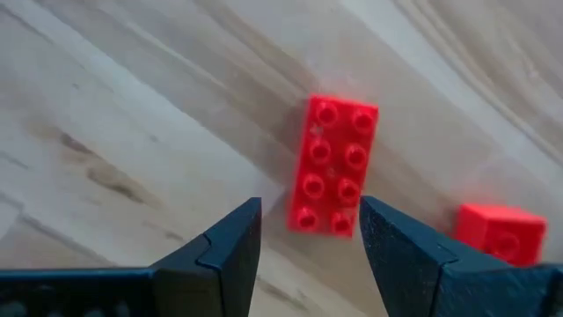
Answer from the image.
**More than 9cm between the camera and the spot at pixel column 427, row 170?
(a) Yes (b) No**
a

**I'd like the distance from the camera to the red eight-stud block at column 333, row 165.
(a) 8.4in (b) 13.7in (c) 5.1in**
c

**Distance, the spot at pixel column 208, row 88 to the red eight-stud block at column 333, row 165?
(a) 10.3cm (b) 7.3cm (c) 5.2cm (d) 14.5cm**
b

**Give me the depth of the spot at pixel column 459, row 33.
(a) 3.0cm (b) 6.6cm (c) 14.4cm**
c

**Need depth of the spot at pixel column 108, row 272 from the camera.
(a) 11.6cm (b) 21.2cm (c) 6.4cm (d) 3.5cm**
d

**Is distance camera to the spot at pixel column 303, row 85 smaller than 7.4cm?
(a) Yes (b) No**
b

